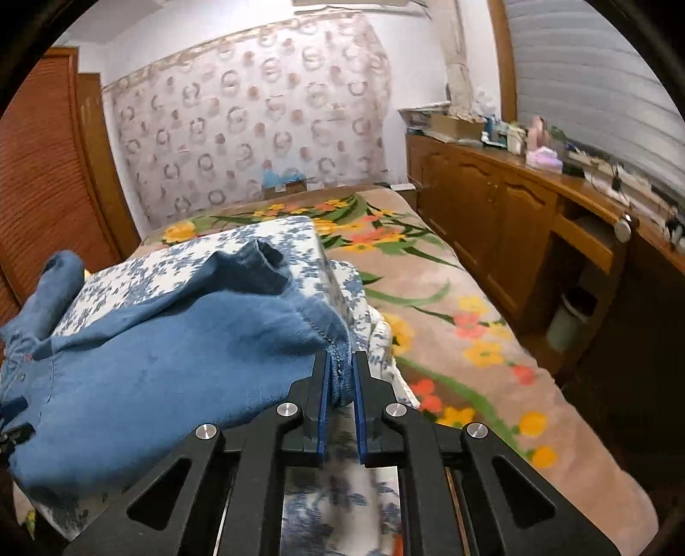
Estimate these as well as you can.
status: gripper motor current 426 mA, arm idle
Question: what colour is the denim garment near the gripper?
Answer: it's blue.

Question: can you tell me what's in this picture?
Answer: it's a bedroom seen from a gripper camera, with a denim garment on blue and white floral fabric, a flowery bedspread, a patterned curtain and a long wooden cabinet with clutter on top.

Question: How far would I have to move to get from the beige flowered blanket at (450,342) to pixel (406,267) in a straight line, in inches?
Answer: 11.8

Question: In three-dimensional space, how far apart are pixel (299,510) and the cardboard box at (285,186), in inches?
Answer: 75.8

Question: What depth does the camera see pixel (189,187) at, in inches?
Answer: 70.4

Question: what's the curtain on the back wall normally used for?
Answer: it's normally used to cover a window for privacy and to soften the light.

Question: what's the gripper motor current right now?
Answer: 426 mA

